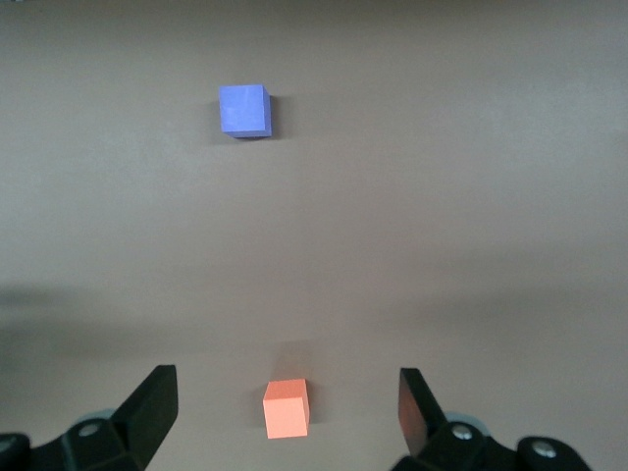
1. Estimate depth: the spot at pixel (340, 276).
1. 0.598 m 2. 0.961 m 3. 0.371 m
1
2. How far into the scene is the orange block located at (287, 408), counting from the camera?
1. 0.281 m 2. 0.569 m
2
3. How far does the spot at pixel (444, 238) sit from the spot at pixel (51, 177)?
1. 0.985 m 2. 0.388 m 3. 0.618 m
3
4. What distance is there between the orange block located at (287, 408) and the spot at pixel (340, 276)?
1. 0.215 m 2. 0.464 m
1
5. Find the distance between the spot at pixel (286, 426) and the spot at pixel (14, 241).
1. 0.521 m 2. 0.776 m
1
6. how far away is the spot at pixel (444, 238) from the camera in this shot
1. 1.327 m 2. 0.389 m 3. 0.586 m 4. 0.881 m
3
